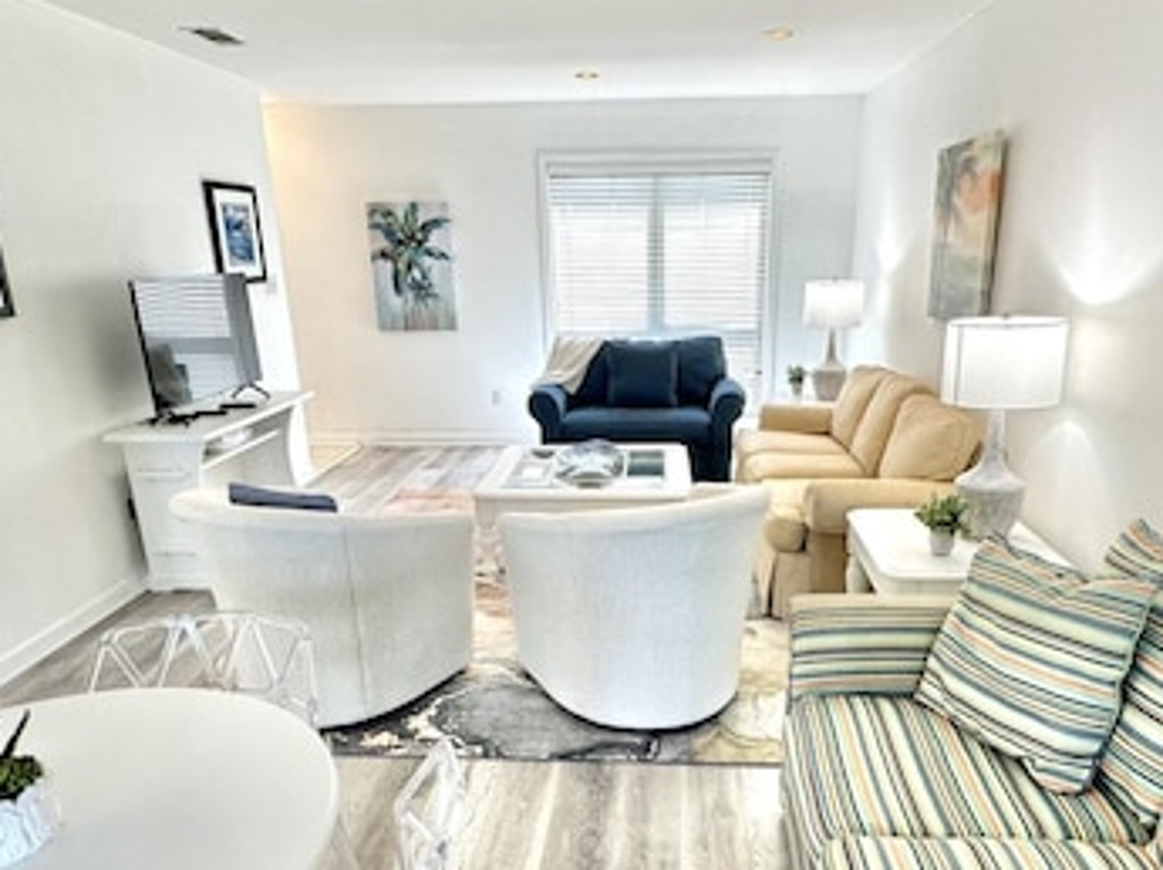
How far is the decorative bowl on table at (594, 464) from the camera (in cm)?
423.4
